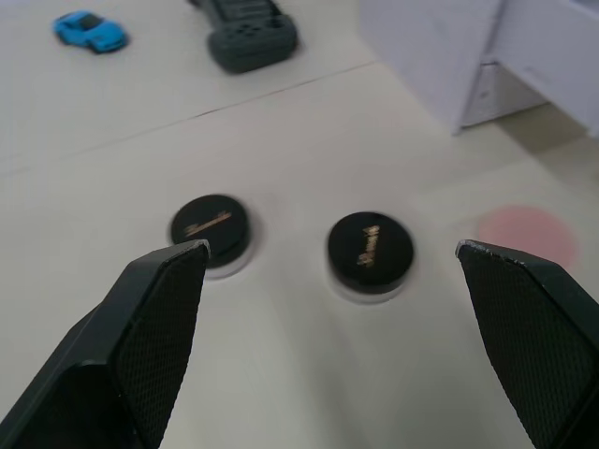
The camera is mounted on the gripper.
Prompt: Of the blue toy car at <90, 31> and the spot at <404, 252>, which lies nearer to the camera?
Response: the spot at <404, 252>

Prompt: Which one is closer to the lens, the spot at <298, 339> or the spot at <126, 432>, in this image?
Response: the spot at <126, 432>

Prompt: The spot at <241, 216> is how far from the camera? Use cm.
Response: 23.9 cm

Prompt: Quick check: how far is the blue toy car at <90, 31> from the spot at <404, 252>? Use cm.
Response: 42.4 cm

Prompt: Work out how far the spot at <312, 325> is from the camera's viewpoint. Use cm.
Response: 21.5 cm

